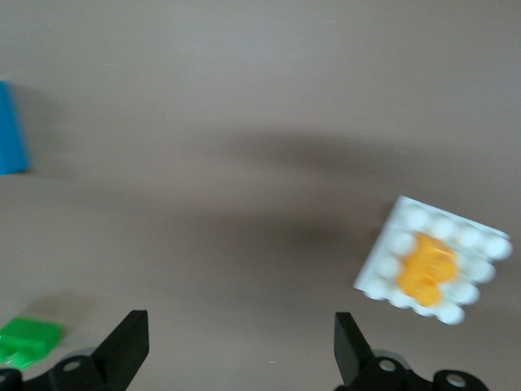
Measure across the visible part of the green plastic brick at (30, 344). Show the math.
Physical size ≈ 6.5 cm
Endpoints: (26, 367), (35, 318)
Size in the image = sqrt((35 - 26)^2 + (367 - 318)^2) = 50 px
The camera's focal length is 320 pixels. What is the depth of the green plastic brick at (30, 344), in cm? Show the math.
Distance = focal length * physical size / size in the image = 320 * 6.5 / 50 = 41.6 cm
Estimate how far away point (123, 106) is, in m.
0.337
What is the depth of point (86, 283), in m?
0.416
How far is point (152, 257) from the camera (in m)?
0.396
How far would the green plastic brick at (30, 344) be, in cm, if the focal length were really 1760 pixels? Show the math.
Distance = focal length * physical size / size in the image = 1760 * 6.5 / 50 = 228.8 cm
